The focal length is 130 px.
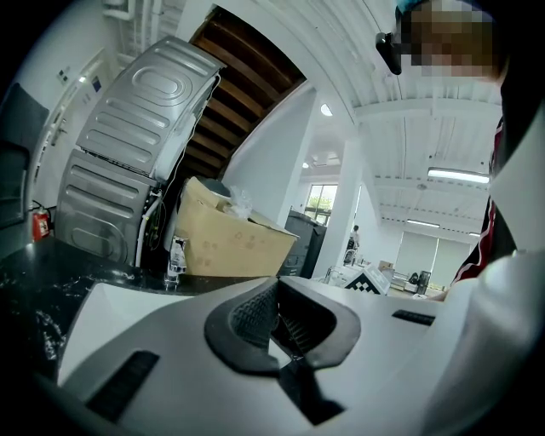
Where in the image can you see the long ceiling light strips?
(457,174)

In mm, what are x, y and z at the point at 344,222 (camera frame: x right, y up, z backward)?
(832, -79, -1411)

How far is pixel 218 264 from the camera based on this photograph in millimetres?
482

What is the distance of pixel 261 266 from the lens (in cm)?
61.7

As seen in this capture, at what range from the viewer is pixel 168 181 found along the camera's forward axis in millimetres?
733

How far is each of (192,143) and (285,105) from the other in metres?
1.49

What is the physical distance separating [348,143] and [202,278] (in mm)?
2209

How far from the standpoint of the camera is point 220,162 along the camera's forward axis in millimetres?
2014

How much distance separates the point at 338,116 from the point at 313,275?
203.9cm

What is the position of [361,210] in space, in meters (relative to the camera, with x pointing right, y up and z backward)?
(3.131, 0.187, -4.100)

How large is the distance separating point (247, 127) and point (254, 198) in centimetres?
110.4

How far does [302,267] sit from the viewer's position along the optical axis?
4.923ft

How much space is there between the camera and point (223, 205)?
932mm

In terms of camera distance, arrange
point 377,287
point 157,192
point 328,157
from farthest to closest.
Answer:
point 328,157
point 157,192
point 377,287

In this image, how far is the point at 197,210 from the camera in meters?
0.41

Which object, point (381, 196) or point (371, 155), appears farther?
point (381, 196)

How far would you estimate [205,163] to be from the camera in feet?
6.35

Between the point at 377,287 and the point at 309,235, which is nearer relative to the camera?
the point at 377,287
